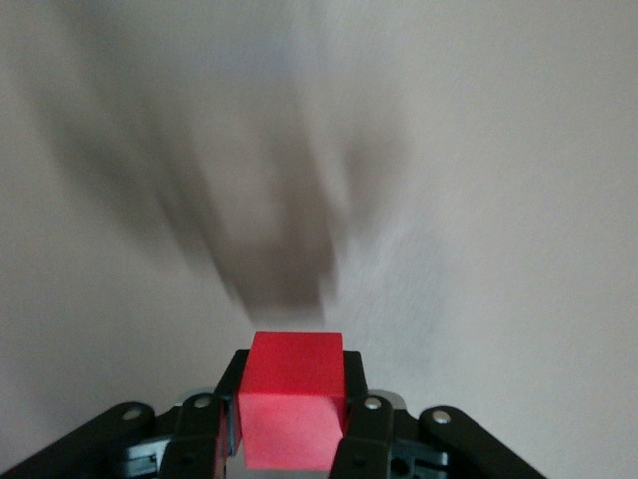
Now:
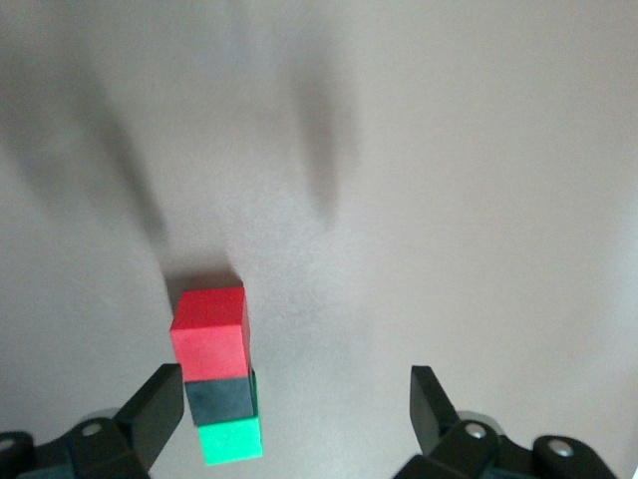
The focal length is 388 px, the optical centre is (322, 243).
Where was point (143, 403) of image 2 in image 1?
on the gripper
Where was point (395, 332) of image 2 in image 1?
out of view
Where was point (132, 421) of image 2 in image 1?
on the gripper
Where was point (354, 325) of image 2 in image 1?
out of view
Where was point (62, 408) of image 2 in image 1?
out of view
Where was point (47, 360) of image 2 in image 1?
out of view
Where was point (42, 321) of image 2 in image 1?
out of view
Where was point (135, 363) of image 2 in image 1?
out of view
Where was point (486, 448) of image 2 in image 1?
on the gripper
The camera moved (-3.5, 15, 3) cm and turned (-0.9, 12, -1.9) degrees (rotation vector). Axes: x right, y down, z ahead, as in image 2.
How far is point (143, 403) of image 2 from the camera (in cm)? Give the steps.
Match in image 1: it moves with the camera, so can't triangulate
Estimated depth ≈ 11.9 cm
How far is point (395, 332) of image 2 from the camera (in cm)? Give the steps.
Match in image 1: out of view, so can't triangulate
Estimated depth ≈ 25.4 cm
